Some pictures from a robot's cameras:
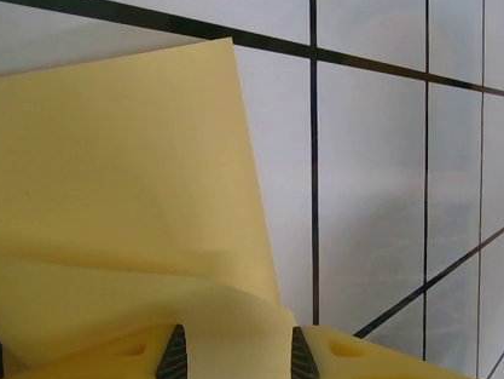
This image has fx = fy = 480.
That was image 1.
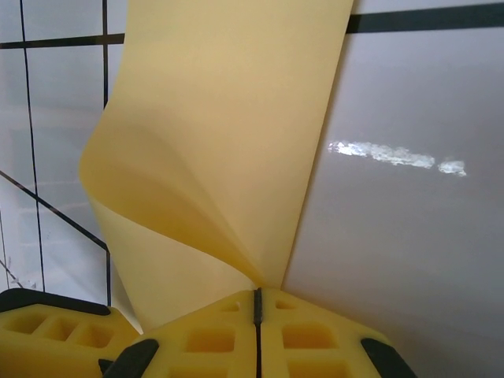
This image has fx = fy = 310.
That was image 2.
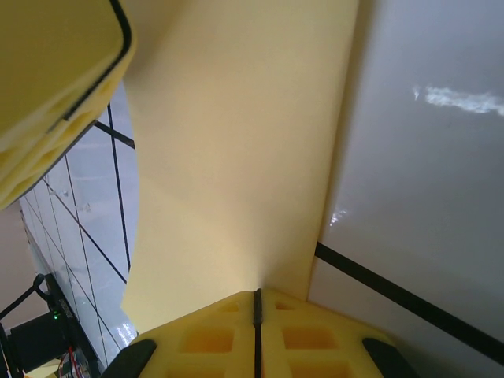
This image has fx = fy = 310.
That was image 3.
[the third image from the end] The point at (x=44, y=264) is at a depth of 3.2 inches.
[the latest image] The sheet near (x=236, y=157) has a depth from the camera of 3.5 inches.
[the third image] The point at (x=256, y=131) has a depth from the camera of 3.1 inches.
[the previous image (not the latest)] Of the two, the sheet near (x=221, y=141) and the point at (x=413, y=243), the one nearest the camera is the point at (x=413, y=243).
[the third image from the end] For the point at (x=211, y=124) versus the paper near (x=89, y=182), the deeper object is the point at (x=211, y=124).
